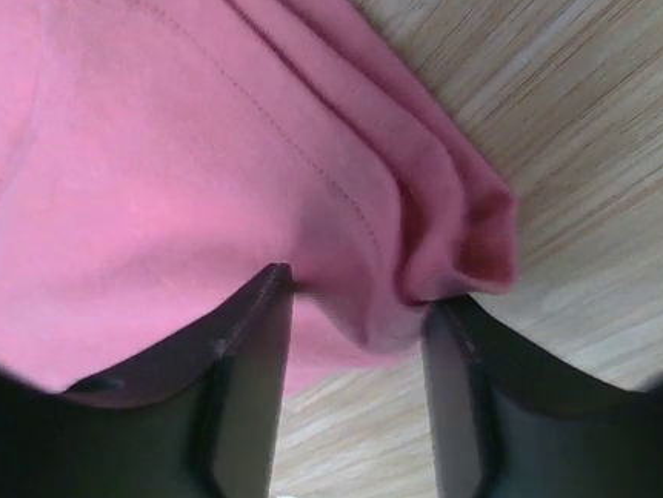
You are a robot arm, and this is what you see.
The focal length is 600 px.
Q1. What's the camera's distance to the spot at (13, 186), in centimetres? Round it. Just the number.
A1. 22

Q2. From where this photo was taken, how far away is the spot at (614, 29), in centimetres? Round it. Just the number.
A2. 10

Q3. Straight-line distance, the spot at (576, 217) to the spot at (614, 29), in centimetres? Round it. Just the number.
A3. 4

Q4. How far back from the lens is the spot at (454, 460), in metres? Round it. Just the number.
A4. 0.09

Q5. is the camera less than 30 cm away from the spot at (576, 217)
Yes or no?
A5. yes

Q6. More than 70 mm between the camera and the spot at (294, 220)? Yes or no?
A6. yes

